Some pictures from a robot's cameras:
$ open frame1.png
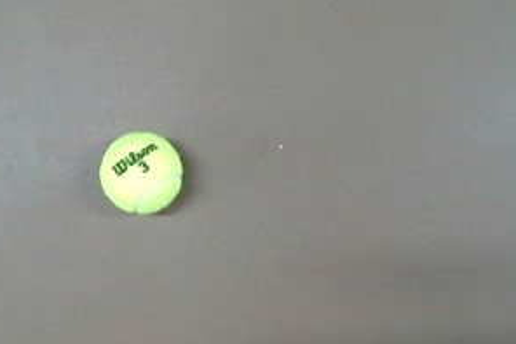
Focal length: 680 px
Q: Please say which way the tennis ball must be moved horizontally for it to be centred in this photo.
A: right
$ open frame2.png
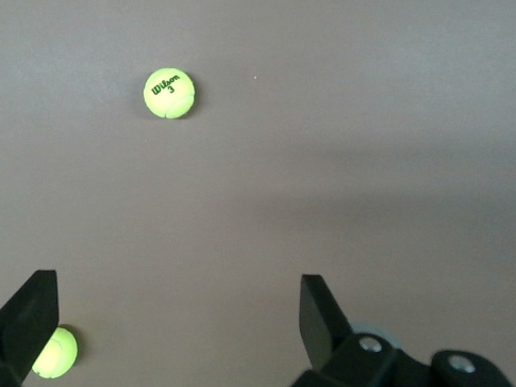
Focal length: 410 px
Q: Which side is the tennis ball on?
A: left
